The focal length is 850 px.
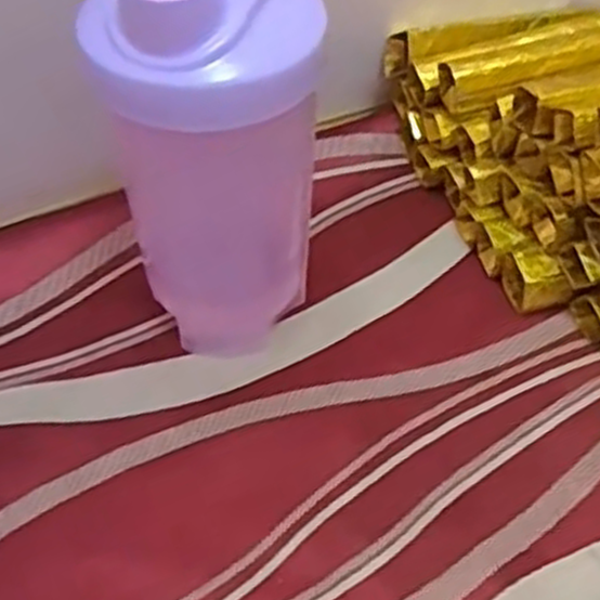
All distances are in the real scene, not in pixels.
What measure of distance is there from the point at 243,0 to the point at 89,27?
55 millimetres

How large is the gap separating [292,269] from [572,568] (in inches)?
6.51

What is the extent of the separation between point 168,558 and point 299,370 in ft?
0.337

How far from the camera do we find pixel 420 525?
33.1cm

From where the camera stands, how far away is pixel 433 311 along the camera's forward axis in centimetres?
40.4

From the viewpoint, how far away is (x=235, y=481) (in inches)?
13.55

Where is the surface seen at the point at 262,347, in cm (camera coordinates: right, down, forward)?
(-1.7, 2.2, 38.8)

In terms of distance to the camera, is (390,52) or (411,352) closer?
(411,352)

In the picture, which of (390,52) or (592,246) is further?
(390,52)

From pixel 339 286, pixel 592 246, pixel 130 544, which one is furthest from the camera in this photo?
pixel 339 286

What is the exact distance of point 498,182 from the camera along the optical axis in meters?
0.413

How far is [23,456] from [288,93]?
18.6cm

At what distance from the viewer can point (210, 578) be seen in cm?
31.5

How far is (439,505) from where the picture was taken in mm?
336

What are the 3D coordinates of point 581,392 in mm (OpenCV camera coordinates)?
(124, 41, 374)

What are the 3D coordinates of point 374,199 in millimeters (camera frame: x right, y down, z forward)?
(40, -54, 460)

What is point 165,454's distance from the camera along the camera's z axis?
354 millimetres

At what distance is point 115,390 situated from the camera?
0.375 meters

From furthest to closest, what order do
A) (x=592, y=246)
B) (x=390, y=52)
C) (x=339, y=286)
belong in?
(x=390, y=52) → (x=339, y=286) → (x=592, y=246)

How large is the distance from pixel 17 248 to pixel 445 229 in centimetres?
21.5

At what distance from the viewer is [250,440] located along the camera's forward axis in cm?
35.8

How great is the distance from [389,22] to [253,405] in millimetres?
244

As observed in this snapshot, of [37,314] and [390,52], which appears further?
[390,52]
